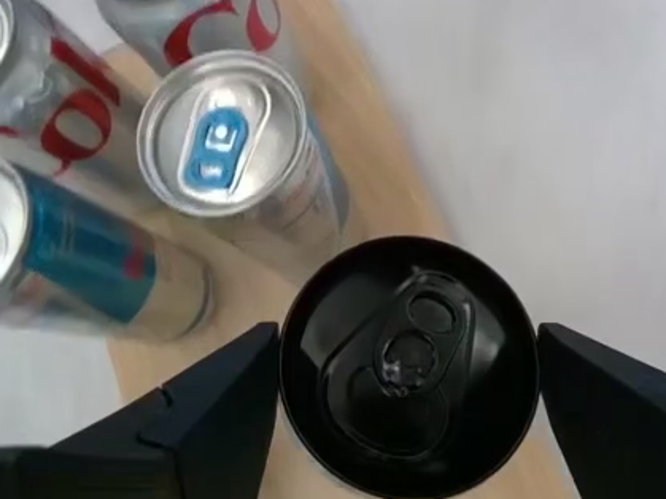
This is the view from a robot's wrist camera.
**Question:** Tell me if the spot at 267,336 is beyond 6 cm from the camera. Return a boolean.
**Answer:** True

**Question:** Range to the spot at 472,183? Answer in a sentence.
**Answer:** Measured from the camera, the spot at 472,183 is 31 cm away.

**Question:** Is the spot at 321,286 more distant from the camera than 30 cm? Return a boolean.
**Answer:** False

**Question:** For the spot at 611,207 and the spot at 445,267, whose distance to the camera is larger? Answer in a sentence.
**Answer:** Comparing the spot at 445,267 and the spot at 611,207, the more distant object is the spot at 611,207.

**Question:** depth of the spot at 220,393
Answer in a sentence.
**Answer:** The range from the camera to the spot at 220,393 is 7 cm.

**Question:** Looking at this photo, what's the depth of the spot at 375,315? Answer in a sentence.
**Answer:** Relative to the camera, the spot at 375,315 sits at a depth of 12 cm.

